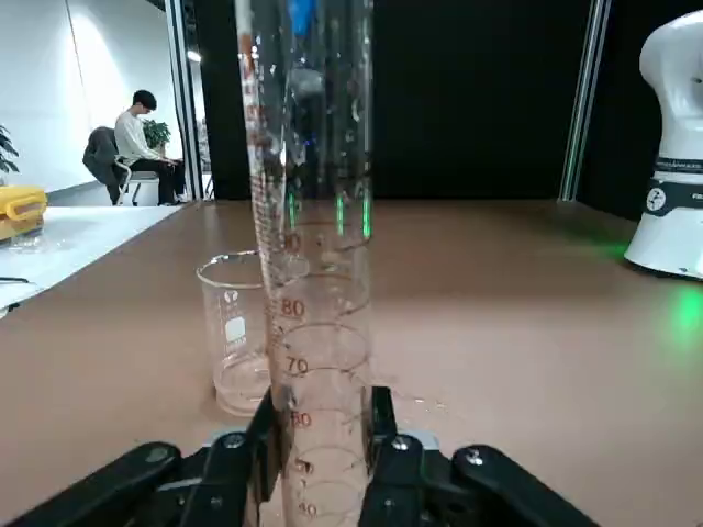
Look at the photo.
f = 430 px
1. Which is the closer of the two, the spot at <268, 81> or the spot at <609, 100>? Answer in a sentence.
The spot at <268, 81> is in front.
2. Please identify which of the spot at <626, 148> and the spot at <288, 238> is nearest the camera. Answer in a sentence.
That's the spot at <288, 238>.
3. Judging by depth only, is the spot at <568, 467> nearer to the viewer than the spot at <523, 317>?
Yep
4. Let me know the depth of the spot at <439, 316>. Tell me briefly.
Roughly 54 cm.
5. How far from the spot at <568, 467> is the spot at <288, 238>? Tell me briefly.
roughly 32 cm
